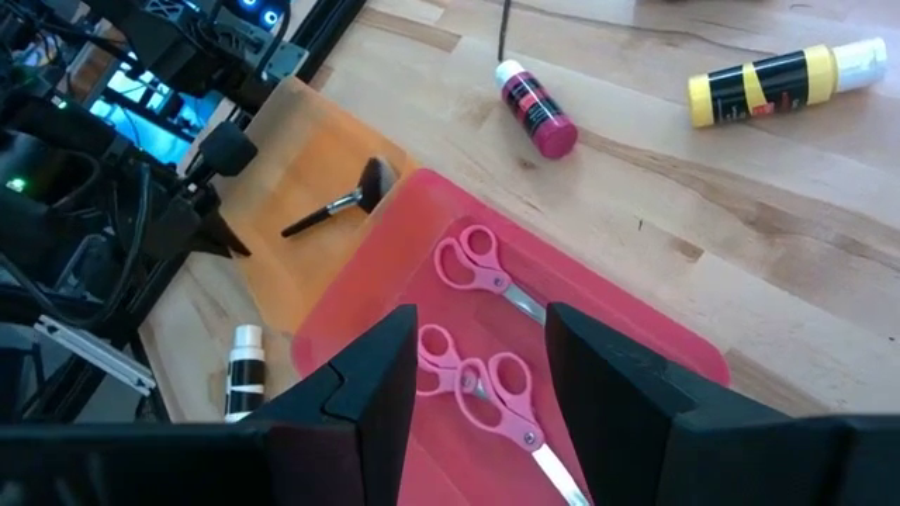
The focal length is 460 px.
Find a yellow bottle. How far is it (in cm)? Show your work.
Position in the image: (789, 82)
Edge pixels: (781, 56), (795, 109)
Span in pixels = √((795 − 781)² + (109 − 56)²) = 55 px
True span ≈ 3.3 cm
Distance from the camera = focal length × true span / span in pixels = 460 × 3.3 / 55 = 27.6 cm
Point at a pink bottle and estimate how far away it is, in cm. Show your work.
Position in the image: (549, 125)
Edge pixels: (519, 119), (550, 97)
Span in pixels = √((550 − 519)² + (119 − 97)²) = 38 px
True span ≈ 2.9 cm
Distance from the camera = focal length × true span / span in pixels = 460 × 2.9 / 38 = 35.1 cm
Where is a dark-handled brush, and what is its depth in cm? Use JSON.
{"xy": [380, 176], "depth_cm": 45.8}
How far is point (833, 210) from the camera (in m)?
0.265
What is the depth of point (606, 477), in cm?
7.8
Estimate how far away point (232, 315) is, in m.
0.526
